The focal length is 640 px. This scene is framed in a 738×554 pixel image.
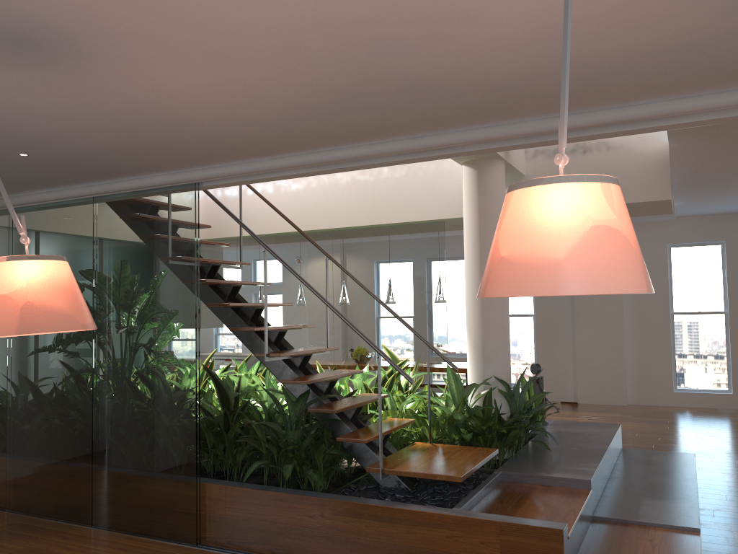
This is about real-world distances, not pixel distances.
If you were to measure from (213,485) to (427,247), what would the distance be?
297 cm

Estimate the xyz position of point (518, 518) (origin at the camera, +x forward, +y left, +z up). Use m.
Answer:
(3.28, -0.77, -1.24)

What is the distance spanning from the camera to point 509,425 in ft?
14.5

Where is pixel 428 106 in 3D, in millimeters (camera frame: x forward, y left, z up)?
(2840, -264, 757)

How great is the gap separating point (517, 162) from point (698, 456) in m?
3.39

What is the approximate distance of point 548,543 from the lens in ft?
10.2

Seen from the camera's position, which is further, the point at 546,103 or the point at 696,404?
the point at 696,404

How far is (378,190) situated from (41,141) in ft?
10.9

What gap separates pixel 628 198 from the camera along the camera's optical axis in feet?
16.7

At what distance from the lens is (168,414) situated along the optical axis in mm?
4108

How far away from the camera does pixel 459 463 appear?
12.4ft

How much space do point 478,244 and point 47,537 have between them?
11.7ft

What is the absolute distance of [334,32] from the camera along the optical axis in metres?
2.07

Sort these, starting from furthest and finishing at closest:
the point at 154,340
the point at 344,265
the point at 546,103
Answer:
the point at 344,265 > the point at 154,340 > the point at 546,103

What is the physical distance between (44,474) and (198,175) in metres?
2.50

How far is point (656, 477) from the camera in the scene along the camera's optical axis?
190 inches

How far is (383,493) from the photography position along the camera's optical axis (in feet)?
12.8

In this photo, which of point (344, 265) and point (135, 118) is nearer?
point (135, 118)

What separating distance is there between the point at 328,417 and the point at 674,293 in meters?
7.03

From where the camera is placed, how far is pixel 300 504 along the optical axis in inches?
147

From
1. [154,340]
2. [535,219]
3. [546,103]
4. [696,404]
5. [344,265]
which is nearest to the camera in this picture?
[535,219]

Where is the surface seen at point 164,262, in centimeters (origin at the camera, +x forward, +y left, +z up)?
(417, 133, 9)

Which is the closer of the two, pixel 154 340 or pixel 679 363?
pixel 154 340
